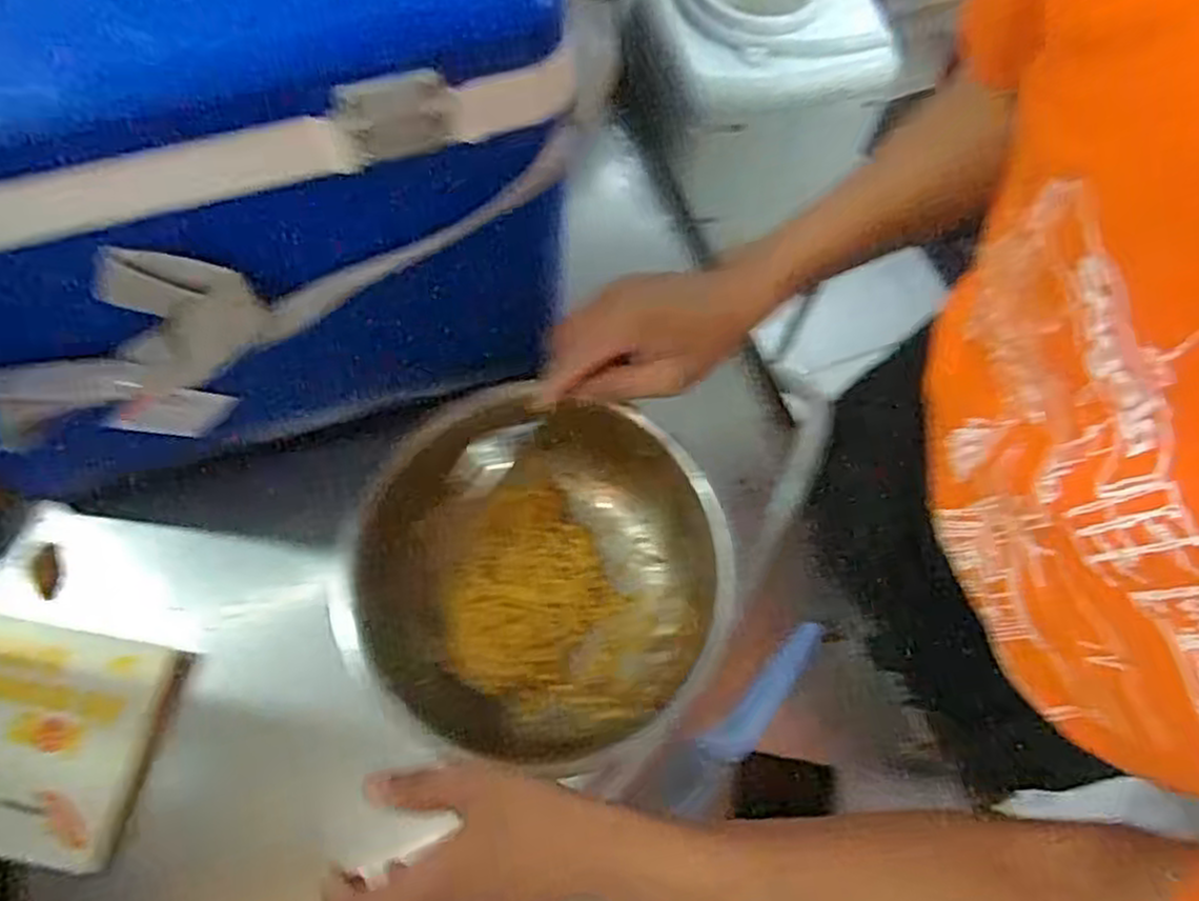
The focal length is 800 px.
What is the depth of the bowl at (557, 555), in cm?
61.1
